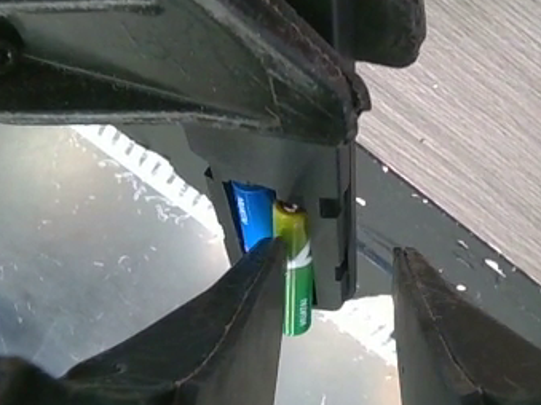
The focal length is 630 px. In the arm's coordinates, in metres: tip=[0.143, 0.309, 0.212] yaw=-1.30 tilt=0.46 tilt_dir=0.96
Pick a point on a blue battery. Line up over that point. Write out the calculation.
Blue battery: at (252, 200)
Where the gripper would land: (337, 251)
Offset right in the image ≈ -0.019 m
Offset up in the image ≈ 0.014 m
Image right, in the arm's axes = (cos(yaw), sin(yaw)) = (cos(-1.30), sin(-1.30)) = (0.267, -0.964)
Image up, in the arm's axes = (-sin(yaw), cos(yaw)) = (0.964, 0.267)
Move = offset right * image right + offset up * image up = -0.019 * (0.267, -0.964) + 0.014 * (0.964, 0.267) = (0.008, 0.022) m
Target = tip + move = (0.143, 0.309) + (0.008, 0.022) = (0.151, 0.331) m
Length of the move = sqrt(0.008^2 + 0.022^2) = 0.023 m
Already lined up (within 0.02 m)? 0.023 >= 0.02, so no
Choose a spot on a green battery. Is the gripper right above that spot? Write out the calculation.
Green battery: at (288, 217)
Where the gripper would land: (337, 251)
Offset right in the image ≈ -0.011 m
Offset up in the image ≈ 0.010 m
Image right, in the arm's axes = (cos(yaw), sin(yaw)) = (cos(-1.30), sin(-1.30)) = (0.267, -0.964)
Image up, in the arm's axes = (-sin(yaw), cos(yaw)) = (0.964, 0.267)
Move = offset right * image right + offset up * image up = -0.011 * (0.267, -0.964) + 0.010 * (0.964, 0.267) = (0.007, 0.013) m
Target = tip + move = (0.143, 0.309) + (0.007, 0.013) = (0.150, 0.322) m
Length of the move = sqrt(0.007^2 + 0.013^2) = 0.015 m
Lined up (within 0.02 m)? 0.015 < 0.02, so yes
